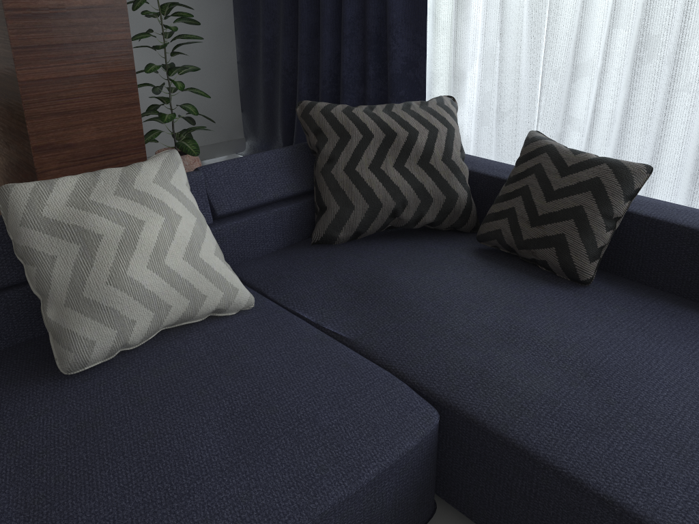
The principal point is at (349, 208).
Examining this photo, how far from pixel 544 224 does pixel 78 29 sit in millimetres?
1865

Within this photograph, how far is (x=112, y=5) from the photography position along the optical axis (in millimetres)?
2395

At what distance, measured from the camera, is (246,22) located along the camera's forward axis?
3842 millimetres

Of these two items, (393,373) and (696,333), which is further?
(696,333)

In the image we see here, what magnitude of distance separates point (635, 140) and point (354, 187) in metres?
1.17

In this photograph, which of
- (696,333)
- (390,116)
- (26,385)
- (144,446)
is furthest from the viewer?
(390,116)

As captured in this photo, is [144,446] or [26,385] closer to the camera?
[144,446]

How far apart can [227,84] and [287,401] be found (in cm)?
312

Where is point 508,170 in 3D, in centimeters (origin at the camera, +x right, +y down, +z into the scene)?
(55, -13, 208)

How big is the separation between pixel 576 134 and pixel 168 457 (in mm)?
2039

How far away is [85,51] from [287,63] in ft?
4.77

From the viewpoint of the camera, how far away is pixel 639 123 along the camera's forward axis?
230 centimetres

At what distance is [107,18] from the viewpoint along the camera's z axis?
7.85 feet

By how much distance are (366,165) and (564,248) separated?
0.66m

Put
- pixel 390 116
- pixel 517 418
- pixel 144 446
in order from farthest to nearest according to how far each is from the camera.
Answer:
pixel 390 116 → pixel 517 418 → pixel 144 446

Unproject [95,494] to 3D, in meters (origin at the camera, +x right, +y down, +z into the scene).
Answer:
(-0.43, 0.49, 1.02)

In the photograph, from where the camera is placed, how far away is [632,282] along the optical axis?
1.76 meters

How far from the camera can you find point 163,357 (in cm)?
138

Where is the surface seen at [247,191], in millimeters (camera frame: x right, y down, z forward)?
(-321, -53, 1895)

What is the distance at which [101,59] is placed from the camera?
2416 mm

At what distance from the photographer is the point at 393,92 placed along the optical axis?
3.06 metres

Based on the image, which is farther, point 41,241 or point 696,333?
point 696,333

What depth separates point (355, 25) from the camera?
3155mm
